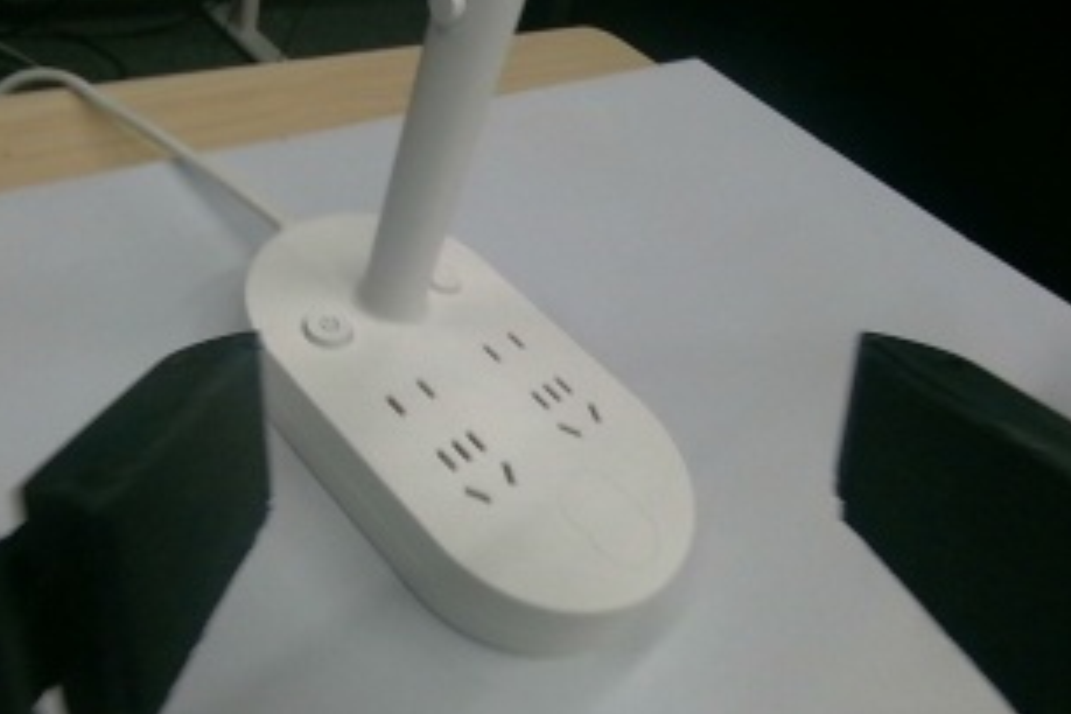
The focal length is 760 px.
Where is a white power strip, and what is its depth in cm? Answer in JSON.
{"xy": [488, 456], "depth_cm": 23.3}
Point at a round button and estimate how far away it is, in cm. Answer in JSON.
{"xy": [323, 327], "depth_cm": 24.8}
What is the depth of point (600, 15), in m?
1.249
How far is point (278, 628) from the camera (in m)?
0.209
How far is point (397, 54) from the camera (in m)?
0.507
